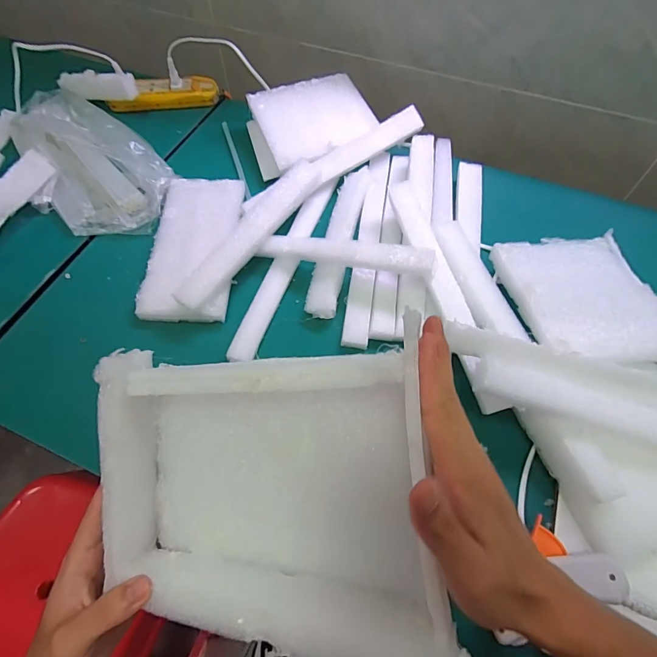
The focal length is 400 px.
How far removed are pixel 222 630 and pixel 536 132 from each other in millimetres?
796

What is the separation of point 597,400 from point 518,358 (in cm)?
8.0

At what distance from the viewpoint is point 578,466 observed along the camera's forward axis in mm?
345

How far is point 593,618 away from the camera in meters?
0.218

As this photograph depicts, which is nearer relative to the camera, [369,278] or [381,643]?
[381,643]

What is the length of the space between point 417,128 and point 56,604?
0.653 meters

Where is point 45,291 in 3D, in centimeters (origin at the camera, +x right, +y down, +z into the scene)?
(-35.5, -4.6, 49.6)

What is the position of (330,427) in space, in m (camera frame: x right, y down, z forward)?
(0.001, 0.064, 0.253)

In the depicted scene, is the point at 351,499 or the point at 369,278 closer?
the point at 351,499

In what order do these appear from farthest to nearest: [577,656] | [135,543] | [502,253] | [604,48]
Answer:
[604,48] > [502,253] > [135,543] > [577,656]

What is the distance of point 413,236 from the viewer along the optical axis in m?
0.464

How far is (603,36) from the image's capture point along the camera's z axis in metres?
0.550

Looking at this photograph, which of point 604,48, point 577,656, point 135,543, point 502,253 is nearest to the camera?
point 577,656

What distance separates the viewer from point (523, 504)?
0.370 meters

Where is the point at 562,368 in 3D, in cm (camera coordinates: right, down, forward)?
(21.0, 3.6, 35.5)

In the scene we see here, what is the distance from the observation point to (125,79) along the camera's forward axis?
61.7 cm

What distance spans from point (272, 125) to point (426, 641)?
2.061 feet

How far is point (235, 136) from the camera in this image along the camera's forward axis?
0.645 meters

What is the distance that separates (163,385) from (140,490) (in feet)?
0.285

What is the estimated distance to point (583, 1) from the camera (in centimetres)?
53.0

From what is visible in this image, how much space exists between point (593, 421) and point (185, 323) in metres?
0.432

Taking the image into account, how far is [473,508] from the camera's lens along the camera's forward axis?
20.4 centimetres

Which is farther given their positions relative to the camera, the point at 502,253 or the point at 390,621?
the point at 502,253
